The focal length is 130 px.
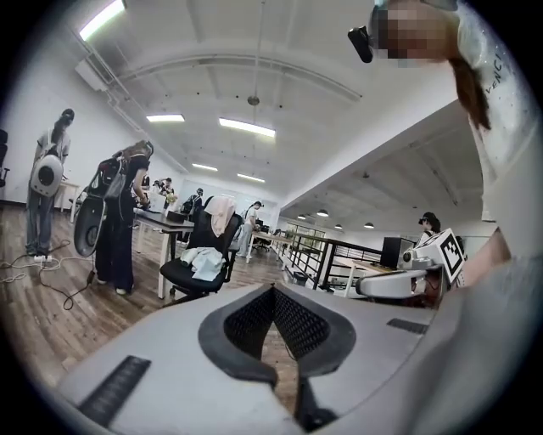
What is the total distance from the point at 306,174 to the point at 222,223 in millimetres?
3370

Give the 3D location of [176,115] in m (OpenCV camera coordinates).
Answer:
(-2.249, -2.348, 2.073)

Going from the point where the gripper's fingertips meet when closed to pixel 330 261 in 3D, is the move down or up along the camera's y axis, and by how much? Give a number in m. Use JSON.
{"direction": "down", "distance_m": 0.689}

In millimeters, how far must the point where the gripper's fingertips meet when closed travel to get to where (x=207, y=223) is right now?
1404

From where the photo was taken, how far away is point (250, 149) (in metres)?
4.507

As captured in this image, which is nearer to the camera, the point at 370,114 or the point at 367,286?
the point at 367,286

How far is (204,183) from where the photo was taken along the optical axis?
5441 millimetres

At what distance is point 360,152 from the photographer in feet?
4.973

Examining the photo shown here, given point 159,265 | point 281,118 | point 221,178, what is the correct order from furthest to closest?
1. point 221,178
2. point 281,118
3. point 159,265

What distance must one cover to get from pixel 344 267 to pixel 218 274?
2.031 meters

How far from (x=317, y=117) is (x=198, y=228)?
10.954 feet

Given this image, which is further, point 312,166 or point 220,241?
point 312,166

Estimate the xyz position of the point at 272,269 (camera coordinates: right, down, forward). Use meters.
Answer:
(-0.007, 1.280, 2.971)

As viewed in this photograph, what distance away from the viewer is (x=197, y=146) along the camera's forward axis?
4676mm

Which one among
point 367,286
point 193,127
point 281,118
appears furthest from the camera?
point 193,127

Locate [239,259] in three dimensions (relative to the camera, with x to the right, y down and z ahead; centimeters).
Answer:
(-86.1, 109.8, 315.4)

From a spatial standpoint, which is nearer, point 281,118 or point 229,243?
point 229,243

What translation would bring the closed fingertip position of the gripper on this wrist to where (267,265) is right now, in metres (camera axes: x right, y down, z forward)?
(-0.149, 1.220, 3.125)

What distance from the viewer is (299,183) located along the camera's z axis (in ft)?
14.519

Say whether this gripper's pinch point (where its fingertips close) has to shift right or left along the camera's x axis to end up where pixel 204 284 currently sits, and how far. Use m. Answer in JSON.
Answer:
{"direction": "left", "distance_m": 0.523}

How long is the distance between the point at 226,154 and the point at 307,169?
141.00 inches

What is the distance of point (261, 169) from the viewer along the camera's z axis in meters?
5.773

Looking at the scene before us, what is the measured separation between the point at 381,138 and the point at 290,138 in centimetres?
285.1

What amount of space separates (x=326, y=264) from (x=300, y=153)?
363.2 cm

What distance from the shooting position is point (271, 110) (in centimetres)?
261.3

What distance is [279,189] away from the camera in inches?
233.33

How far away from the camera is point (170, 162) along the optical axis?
171.60 inches
